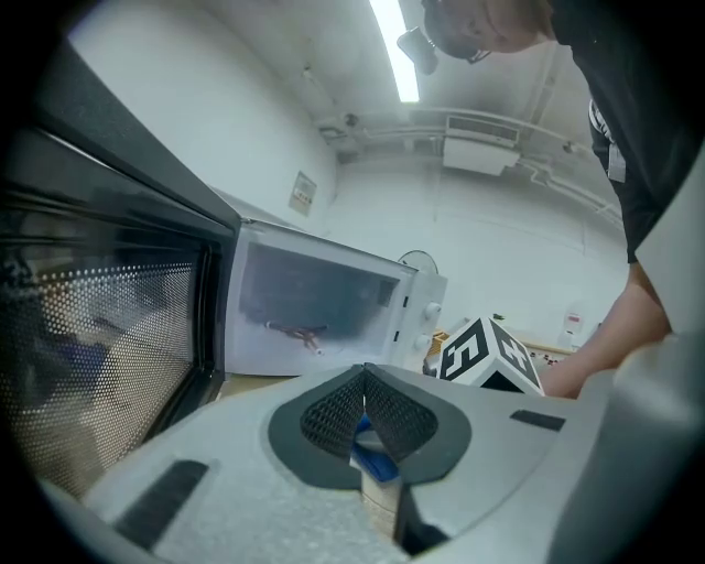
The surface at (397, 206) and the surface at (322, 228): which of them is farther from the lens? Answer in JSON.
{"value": "surface at (322, 228)"}
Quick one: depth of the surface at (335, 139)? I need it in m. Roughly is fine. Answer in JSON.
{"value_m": 2.2}
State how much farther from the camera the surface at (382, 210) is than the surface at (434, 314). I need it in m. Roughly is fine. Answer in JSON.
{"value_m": 2.1}
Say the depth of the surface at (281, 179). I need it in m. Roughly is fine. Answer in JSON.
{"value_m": 1.8}
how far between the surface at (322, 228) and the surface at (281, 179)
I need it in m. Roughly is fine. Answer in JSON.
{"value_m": 1.1}
